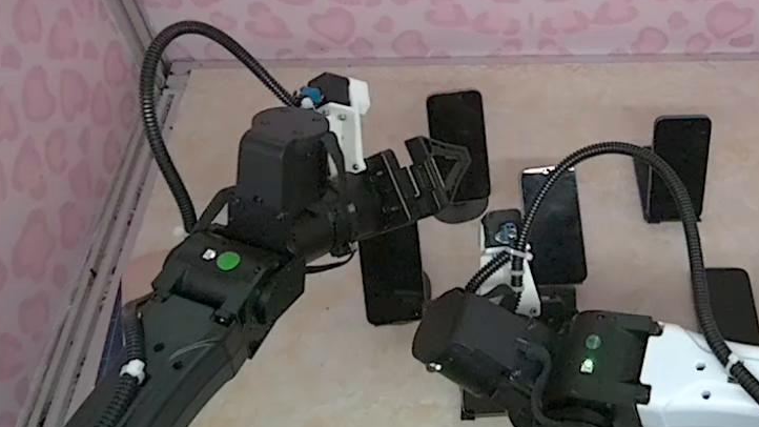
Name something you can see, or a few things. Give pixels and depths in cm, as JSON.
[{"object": "left black phone", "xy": [391, 267], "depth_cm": 90.9}, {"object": "back centre black phone", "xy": [457, 116], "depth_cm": 98.7}]
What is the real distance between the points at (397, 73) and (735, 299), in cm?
59.4
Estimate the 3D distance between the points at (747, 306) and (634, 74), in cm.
40.9
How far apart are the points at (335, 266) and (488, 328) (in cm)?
17.5
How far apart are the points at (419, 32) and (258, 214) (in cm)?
68.5
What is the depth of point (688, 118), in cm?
96.4
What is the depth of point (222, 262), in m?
0.537
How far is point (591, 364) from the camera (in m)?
0.524
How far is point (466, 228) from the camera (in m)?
1.039
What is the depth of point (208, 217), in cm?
58.3
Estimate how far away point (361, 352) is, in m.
0.930
